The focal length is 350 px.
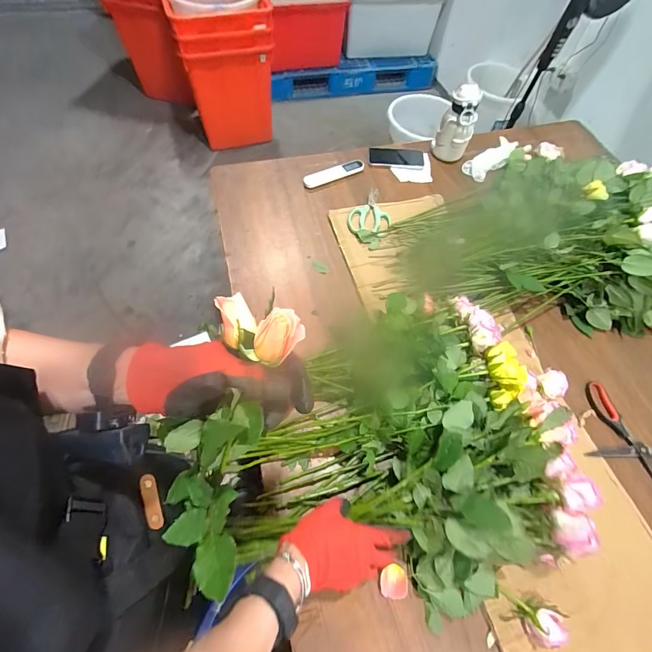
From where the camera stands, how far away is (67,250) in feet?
6.03

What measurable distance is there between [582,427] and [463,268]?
39.2cm

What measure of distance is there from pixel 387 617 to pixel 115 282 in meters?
1.66

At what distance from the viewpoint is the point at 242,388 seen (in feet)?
0.91

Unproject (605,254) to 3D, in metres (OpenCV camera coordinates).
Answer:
(0.621, -0.159, 0.771)

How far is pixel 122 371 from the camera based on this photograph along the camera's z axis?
30.0 centimetres

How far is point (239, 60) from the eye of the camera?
173.3cm

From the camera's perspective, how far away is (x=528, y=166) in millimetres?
1037

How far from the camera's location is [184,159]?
2.11 m

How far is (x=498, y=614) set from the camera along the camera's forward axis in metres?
0.51

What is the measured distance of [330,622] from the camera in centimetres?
48.4

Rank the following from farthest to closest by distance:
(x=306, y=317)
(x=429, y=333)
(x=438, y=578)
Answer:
1. (x=306, y=317)
2. (x=429, y=333)
3. (x=438, y=578)

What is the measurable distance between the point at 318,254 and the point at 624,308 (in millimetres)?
690

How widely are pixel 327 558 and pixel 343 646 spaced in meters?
0.16

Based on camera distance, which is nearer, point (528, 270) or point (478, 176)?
point (528, 270)

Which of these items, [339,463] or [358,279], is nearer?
[339,463]

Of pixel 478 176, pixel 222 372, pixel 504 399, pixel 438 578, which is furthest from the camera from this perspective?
pixel 478 176

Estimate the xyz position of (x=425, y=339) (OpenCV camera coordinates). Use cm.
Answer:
(17.6, 2.4, 61.8)

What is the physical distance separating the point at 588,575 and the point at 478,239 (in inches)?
26.34

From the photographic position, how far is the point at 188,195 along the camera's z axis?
1934mm

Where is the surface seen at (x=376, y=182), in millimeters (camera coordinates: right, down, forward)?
(138, -394, 950)

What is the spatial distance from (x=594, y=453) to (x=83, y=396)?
810 millimetres
